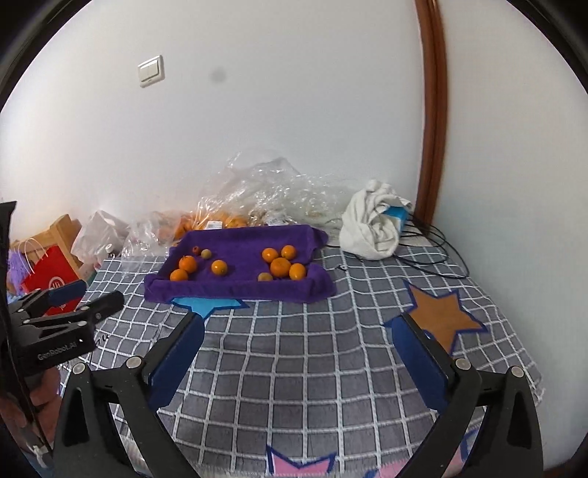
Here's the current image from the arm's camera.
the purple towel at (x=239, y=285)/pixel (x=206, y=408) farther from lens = the purple towel at (x=239, y=285)
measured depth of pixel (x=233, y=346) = 31.7 cm
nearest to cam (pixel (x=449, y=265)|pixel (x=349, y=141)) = pixel (x=449, y=265)
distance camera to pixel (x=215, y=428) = 20.4 cm
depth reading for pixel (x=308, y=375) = 27.0 cm
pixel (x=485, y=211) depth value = 38.7 cm
